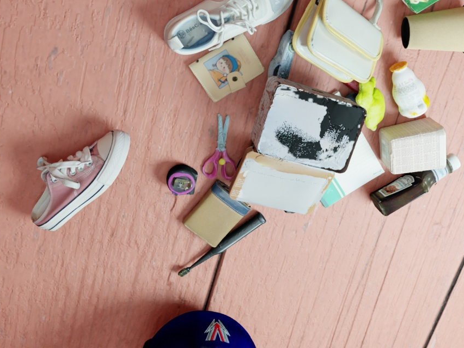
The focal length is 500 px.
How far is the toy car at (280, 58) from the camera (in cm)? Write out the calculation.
Edge pixels: (290, 30), (277, 77)
Real size across the view: about 8.9 cm
Size in the image = sqrt((290 - 277)^2 + (77 - 30)^2) = 49 px
Depth = focal length * real size / size in the image = 500 * 8.9 / 49 = 90.8 cm
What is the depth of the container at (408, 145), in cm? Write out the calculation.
Edge pixels: (379, 145), (446, 145)
Real size across the view: about 13.5 cm
Size in the image = 446 - 379 = 67 px
Depth = focal length * real size / size in the image = 500 * 13.5 / 67 = 100.7 cm
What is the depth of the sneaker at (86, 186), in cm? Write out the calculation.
Edge pixels: (31, 216), (130, 137)
Real size across the view: about 22.3 cm
Size in the image = sqrt((130 - 31)^2 + (216 - 137)^2) = 127 px
Depth = focal length * real size / size in the image = 500 * 22.3 / 127 = 87.8 cm
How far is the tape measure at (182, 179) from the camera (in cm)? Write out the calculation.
Edge pixels: (181, 163), (181, 195)
Real size across the view: about 6.1 cm
Size in the image = 195 - 163 = 32 px
Depth = focal length * real size / size in the image = 500 * 6.1 / 32 = 95.3 cm
